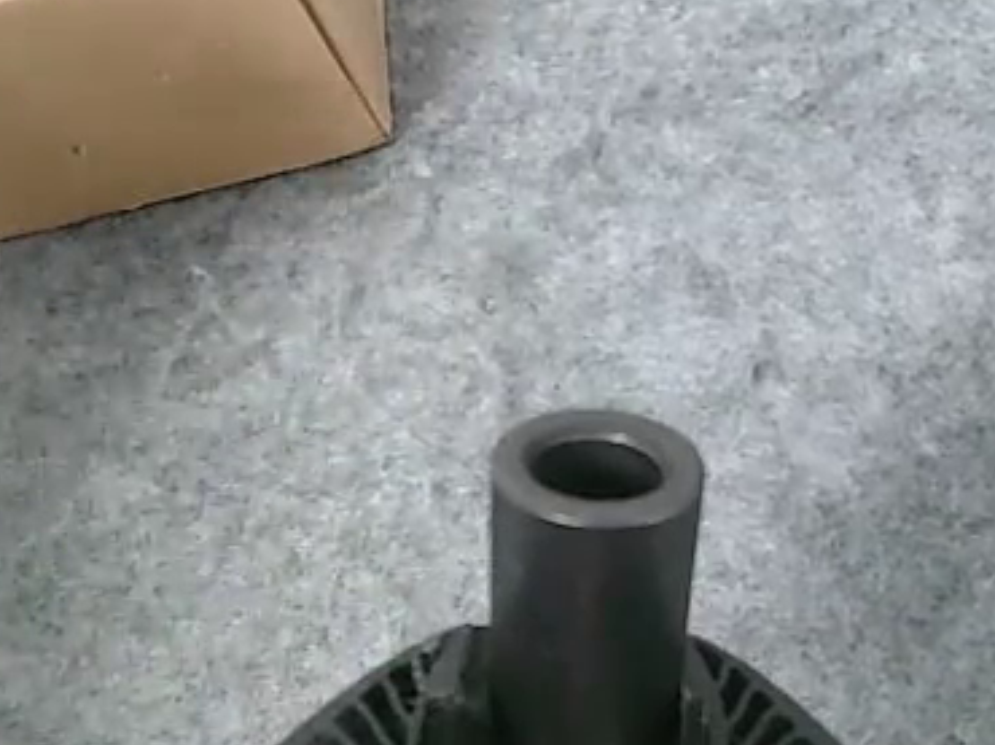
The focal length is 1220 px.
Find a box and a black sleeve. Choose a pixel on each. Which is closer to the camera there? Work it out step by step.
Box: pixel (63, 106), depth ~ 26.4 cm
Black sleeve: pixel (595, 617), depth ~ 11.2 cm
Compare the depths: 11.2 < 26.4
Closer: black sleeve
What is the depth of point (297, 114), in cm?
27.5
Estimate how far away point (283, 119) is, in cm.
27.6
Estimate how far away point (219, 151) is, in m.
0.283
